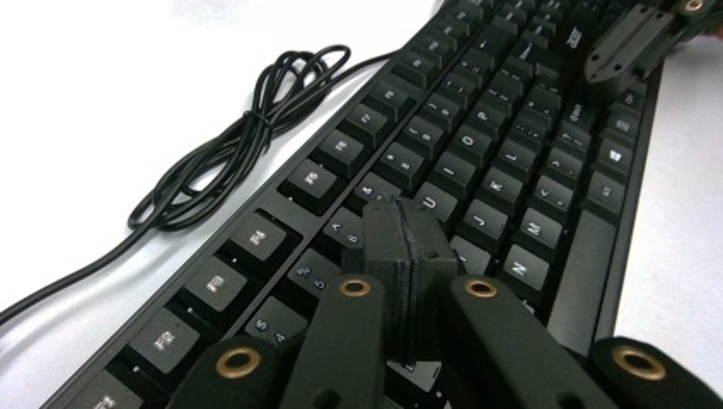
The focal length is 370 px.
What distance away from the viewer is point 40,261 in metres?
0.127

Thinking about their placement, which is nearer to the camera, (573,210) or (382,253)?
(382,253)

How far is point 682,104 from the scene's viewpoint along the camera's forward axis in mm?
221

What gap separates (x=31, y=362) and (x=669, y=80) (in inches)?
13.62

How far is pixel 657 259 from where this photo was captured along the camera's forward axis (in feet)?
0.511

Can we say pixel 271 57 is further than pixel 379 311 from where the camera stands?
Yes

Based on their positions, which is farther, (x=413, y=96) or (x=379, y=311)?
(x=413, y=96)

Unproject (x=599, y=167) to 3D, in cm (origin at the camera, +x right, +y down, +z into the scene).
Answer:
(10.3, -1.5, 15.7)

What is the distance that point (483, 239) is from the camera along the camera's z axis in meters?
0.129

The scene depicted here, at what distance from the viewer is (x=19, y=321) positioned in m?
0.116

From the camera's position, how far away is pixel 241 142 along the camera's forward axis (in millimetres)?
152

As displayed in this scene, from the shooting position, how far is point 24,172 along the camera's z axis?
0.145 m

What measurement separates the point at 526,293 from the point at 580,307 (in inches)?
0.75

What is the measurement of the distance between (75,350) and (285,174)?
8.6 cm

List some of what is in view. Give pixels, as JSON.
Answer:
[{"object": "cable coil", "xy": [237, 135]}]

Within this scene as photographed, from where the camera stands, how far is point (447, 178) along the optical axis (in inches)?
5.57

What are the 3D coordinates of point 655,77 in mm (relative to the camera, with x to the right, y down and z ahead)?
(170, -72, 210)

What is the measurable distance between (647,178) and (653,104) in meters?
0.044
